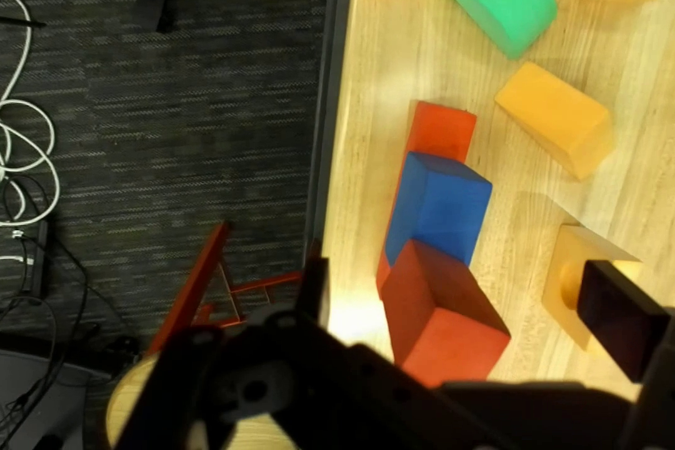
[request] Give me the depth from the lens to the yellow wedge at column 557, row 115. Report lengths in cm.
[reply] 31.4 centimetres.
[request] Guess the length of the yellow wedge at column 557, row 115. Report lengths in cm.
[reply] 9.6 centimetres.
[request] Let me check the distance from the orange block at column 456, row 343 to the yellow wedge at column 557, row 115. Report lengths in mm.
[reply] 200 millimetres.
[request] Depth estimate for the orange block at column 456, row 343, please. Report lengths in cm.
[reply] 18.7 centimetres.
